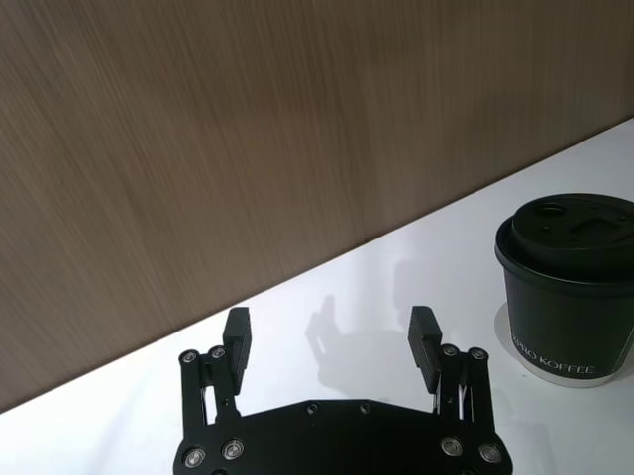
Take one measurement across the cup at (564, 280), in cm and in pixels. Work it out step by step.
Physical span ~ 11.6 cm
Edges: (564, 194), (564, 378)
Span in the image = 378 - 194 = 184 px
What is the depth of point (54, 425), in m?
0.317
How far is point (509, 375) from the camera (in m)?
0.264
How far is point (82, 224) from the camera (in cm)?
31.4
